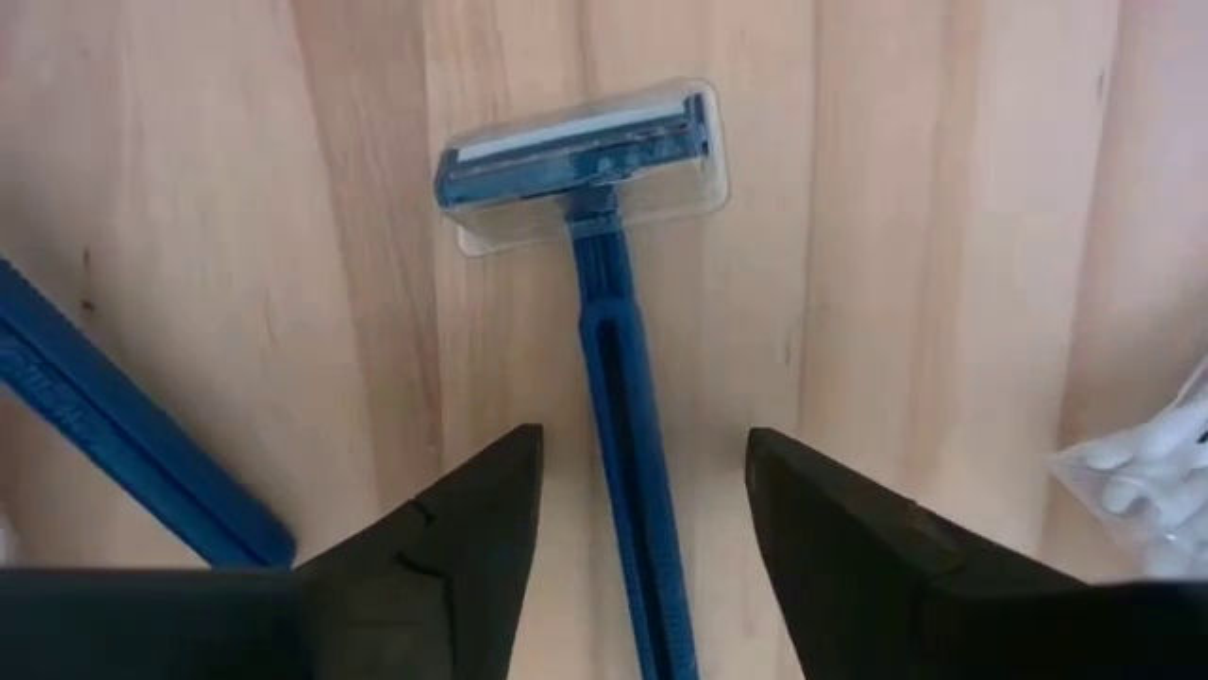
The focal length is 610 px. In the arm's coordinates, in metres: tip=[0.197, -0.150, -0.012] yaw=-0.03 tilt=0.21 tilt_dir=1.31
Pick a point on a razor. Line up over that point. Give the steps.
Razor: pixel (603, 265)
Where the gripper would land: (657, 449)
Gap right in the image: about -0.010 m
Gap up in the image: about 0.033 m
Image right, in the arm's axes = (cos(yaw), sin(yaw)) = (cos(-0.03), sin(-0.03)) = (1.000, -0.030)
Image up, in the arm's axes = (-sin(yaw), cos(yaw)) = (0.030, 1.000)
Move = gap right * image right + gap up * image up = -0.010 * (1.000, -0.030) + 0.033 * (0.030, 1.000) = (-0.009, 0.033) m
Goal = tip + move = (0.197, -0.150) + (-0.009, 0.033) = (0.188, -0.117) m
Distance to move = sqrt((-0.009)^2 + 0.033^2) = 0.034 m
Already lined up (within 0.02 m)? 0.034 >= 0.02, so no
